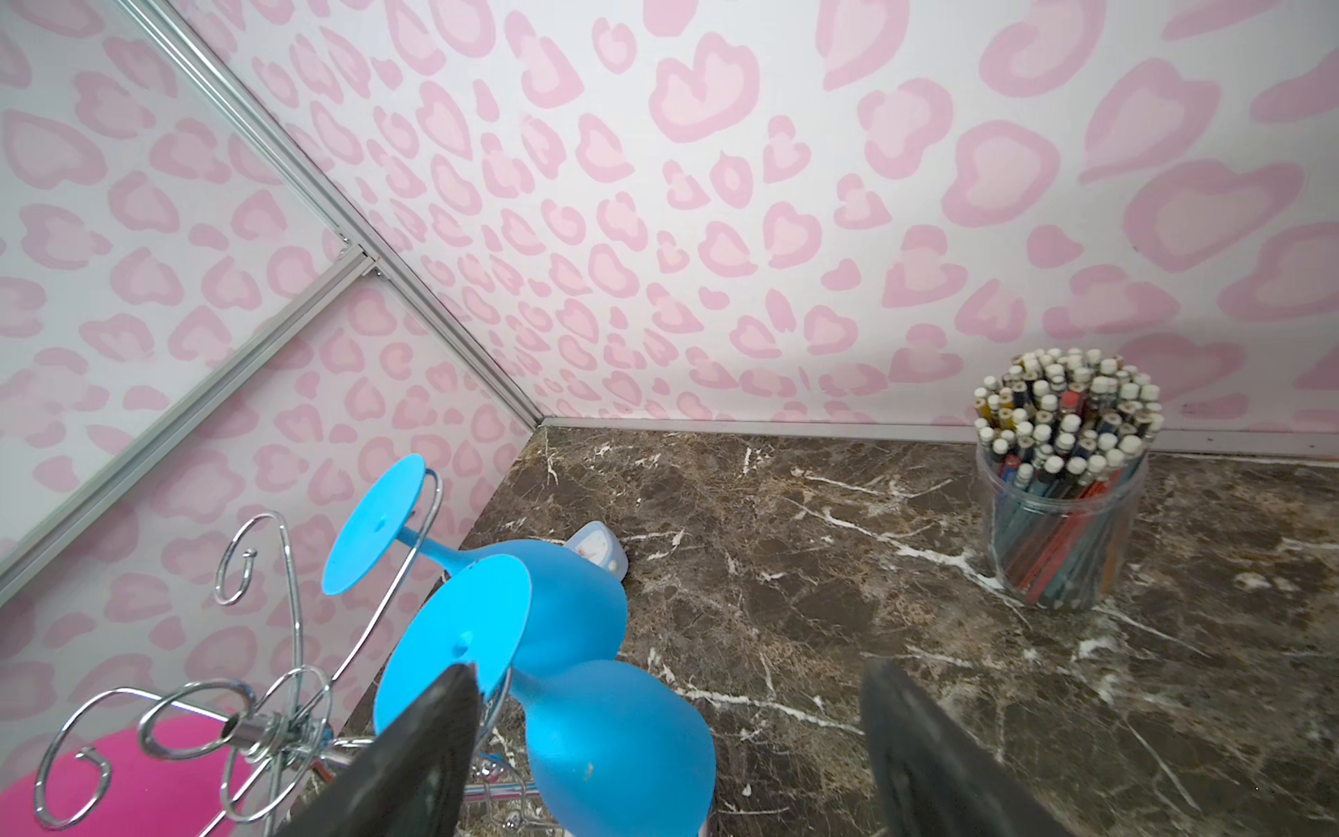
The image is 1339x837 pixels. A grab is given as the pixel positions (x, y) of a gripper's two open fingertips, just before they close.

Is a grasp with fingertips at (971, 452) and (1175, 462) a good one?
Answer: Yes

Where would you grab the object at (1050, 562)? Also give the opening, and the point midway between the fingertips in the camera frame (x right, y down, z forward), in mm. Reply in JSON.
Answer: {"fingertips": [[969, 446], [1171, 442]], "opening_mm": 90, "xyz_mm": [232, 13, 274]}

